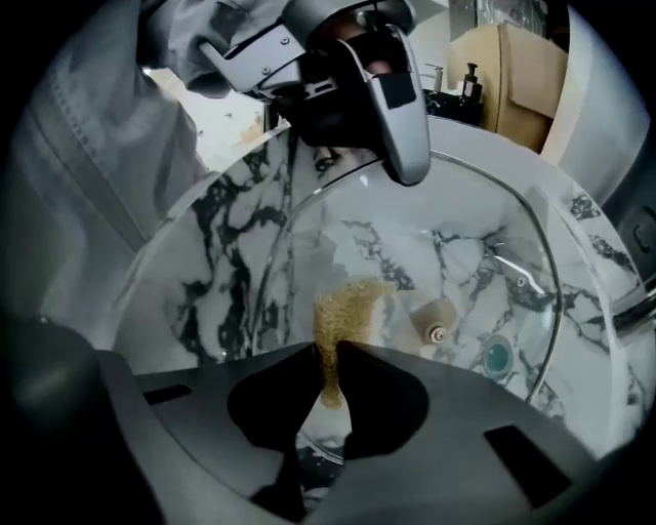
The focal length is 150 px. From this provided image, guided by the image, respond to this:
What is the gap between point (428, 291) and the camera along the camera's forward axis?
183 mm

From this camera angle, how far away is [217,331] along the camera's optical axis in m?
0.081

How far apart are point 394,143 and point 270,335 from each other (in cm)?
18.7

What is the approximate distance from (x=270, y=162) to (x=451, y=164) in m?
0.204

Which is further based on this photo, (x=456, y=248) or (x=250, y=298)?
(x=456, y=248)

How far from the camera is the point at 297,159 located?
0.148 meters

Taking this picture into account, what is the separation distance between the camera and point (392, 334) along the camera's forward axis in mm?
162

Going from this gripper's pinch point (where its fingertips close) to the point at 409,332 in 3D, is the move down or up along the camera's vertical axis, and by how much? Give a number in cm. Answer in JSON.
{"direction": "down", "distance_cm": 2.5}

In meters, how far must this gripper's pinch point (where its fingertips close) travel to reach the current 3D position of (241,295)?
0.066

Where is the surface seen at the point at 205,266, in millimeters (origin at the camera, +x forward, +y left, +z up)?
(72, 70, 0)

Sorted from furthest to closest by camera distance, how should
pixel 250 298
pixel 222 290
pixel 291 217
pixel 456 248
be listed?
pixel 456 248
pixel 291 217
pixel 250 298
pixel 222 290

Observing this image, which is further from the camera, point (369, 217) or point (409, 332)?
point (369, 217)

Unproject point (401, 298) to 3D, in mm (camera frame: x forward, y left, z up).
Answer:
(183, -88, -42)

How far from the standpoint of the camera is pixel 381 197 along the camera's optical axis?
8.44 inches

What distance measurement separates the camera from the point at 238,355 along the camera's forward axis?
0.320 feet

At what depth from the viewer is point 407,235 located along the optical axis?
23.8 centimetres

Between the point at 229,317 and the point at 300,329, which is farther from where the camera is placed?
the point at 300,329

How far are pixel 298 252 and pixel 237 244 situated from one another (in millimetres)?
95

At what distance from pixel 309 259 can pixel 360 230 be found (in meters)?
0.101

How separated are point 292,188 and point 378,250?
14.8cm

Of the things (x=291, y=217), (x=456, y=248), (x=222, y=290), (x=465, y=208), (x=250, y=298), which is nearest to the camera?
(x=222, y=290)

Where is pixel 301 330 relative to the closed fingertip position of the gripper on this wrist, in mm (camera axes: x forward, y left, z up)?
(66, 28, -24)

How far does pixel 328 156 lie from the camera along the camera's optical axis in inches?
7.06

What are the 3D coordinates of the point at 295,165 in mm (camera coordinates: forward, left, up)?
(146, 39, 107)

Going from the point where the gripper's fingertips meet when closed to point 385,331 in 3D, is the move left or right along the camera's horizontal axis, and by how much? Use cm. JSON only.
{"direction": "right", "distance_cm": 6.9}

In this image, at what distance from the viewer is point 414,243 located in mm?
228

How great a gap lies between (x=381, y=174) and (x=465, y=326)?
22.4cm
